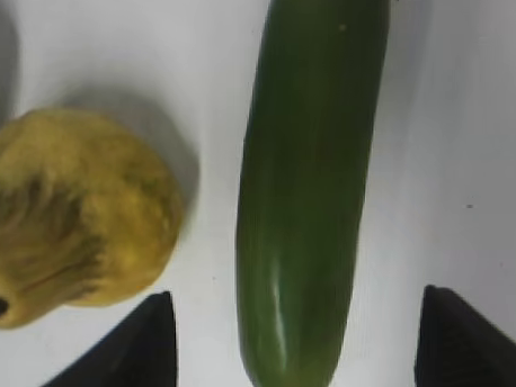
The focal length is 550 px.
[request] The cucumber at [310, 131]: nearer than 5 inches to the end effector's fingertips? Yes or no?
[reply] Yes.
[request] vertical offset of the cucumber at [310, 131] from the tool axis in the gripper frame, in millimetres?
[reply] Move 23 millimetres up.
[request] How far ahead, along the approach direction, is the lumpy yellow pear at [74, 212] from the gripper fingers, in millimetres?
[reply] Still 58 millimetres.
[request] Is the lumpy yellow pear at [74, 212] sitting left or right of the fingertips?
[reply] It's left for the lumpy yellow pear at [74, 212].
